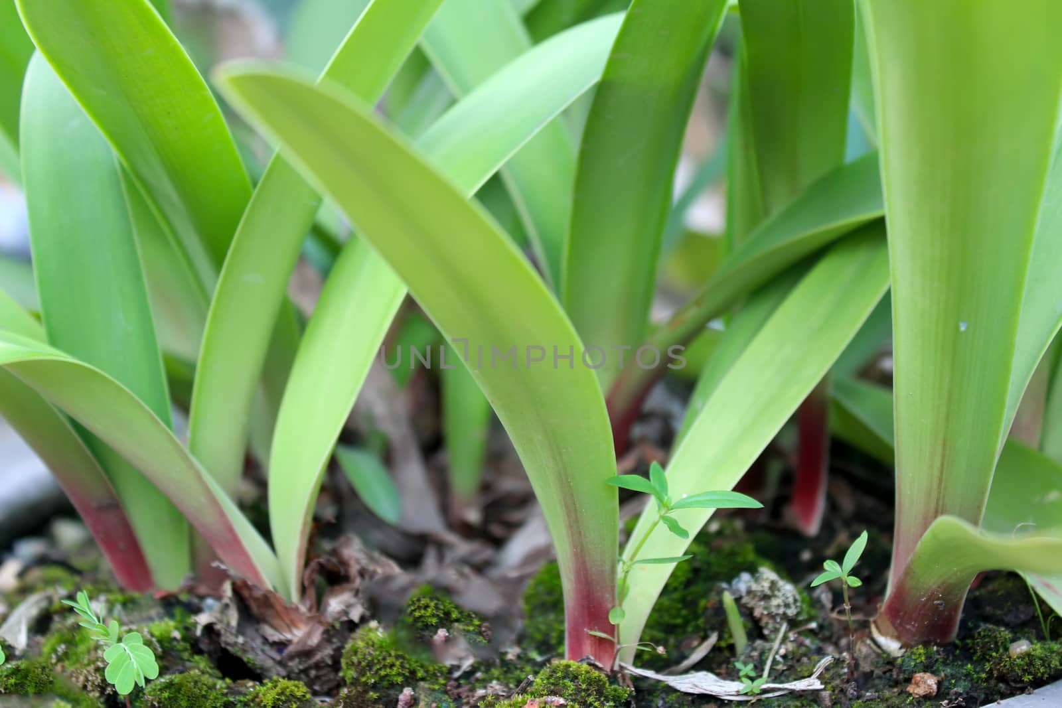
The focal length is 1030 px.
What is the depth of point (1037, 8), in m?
0.295
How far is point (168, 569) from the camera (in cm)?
47.2
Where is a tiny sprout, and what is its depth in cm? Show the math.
Location: (666, 519)
Edge pixels: (608, 619), (704, 492)
Size in pixels = √((704 − 608)² + (619 − 492)²) = 159 px
Real size ≈ 5.6 cm
Distance = focal length × real size ÷ size in pixels = 1030 × 5.6 ÷ 159 = 36.3 cm
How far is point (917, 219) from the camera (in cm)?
33.2
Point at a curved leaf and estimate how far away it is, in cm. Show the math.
Location: (474, 313)
Edge pixels: (283, 75), (610, 657)
Size in pixels = √((610 − 283)² + (657 − 75)²) = 668 px
Real size ≈ 20.5 cm
Distance = focal length × real size ÷ size in pixels = 1030 × 20.5 ÷ 668 = 31.6 cm
